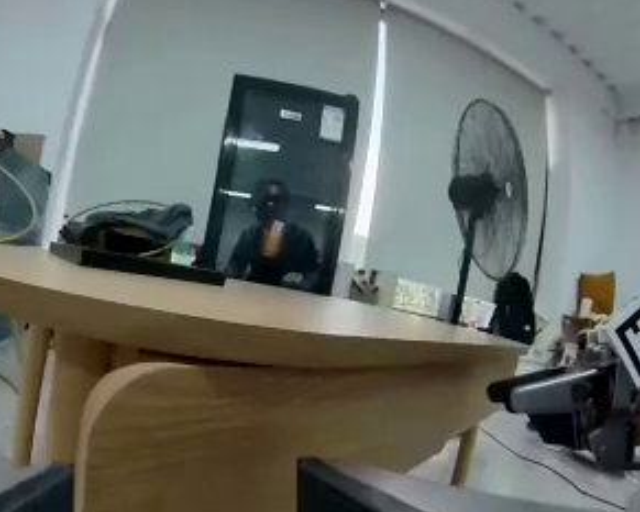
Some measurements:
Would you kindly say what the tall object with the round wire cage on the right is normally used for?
Moving air to cool a room
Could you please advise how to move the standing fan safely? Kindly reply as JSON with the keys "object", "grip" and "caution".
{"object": "standing fan", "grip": "hold the upright pole", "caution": "switch it off first and keep fingers out of the cage"}
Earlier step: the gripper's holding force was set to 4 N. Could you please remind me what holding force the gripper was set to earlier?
The gripper's holding force was set to 4 N.
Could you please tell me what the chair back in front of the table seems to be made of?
It seems to be made of light-coloured wood.
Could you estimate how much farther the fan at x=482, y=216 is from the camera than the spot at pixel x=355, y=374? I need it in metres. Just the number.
1.42
